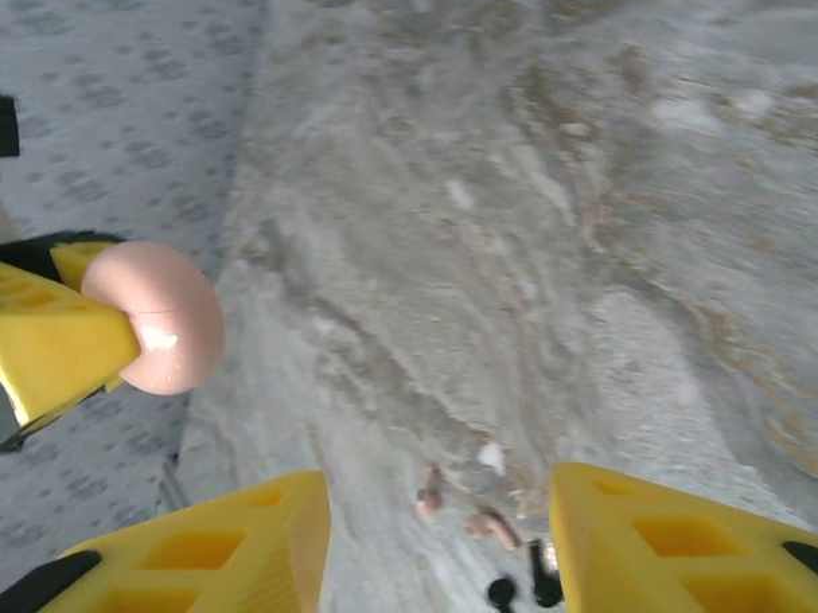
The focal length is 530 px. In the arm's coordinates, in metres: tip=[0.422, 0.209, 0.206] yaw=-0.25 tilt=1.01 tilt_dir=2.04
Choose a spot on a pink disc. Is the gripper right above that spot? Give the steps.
Pink disc: at (155, 315)
Spot straight below the gripper: (765, 444)
Offset right in the image ≈ -0.089 m
Offset up in the image ≈ 0.043 m
Image right, in the arm's axes = (cos(yaw), sin(yaw)) = (cos(-0.25), sin(-0.25)) = (0.969, -0.247)
Image up, in the arm's axes = (-sin(yaw), cos(yaw)) = (0.247, 0.969)
Move = offset right × image right + offset up × image up = -0.089 × (0.969, -0.247) + 0.043 × (0.247, 0.969) = (-0.076, 0.064) m
Goal = tip + move = (0.422, 0.209) + (-0.076, 0.064) = (0.346, 0.273) m
Distance to move = √((-0.076)² + 0.064²) = 0.099 m
Lined up (within 0.02 m)? 0.099 ≥ 0.02, so no
